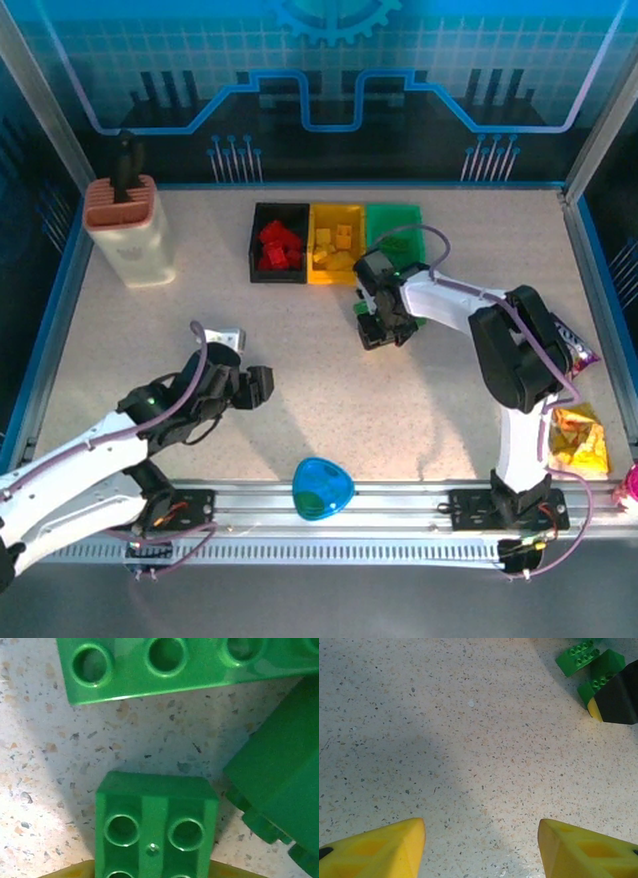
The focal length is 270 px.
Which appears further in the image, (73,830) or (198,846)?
(73,830)

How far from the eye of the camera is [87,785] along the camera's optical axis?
0.284 ft

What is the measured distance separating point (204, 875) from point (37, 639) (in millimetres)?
82

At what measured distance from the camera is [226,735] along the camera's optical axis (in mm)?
84

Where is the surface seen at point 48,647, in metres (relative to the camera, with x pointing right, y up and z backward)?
(-0.032, 0.032, -0.077)

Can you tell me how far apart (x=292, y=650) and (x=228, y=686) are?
2.3 centimetres

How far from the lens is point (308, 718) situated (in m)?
0.063

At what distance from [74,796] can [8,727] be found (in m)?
0.030

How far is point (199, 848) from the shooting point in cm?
7.0

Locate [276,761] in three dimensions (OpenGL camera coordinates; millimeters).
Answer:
(27, -1, -62)

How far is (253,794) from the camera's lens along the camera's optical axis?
0.202 feet

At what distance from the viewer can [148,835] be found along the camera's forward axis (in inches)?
2.72

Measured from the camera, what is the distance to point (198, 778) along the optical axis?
0.274 ft

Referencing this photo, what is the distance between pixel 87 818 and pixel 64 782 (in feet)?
0.048

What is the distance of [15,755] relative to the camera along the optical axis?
0.275 feet

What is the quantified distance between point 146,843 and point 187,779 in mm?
23

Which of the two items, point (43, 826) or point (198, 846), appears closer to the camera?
point (198, 846)

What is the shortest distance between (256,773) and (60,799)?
0.201ft

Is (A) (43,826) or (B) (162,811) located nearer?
(B) (162,811)

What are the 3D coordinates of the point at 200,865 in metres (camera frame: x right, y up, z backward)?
(0.011, -0.029, -0.071)

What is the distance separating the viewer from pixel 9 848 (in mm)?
91
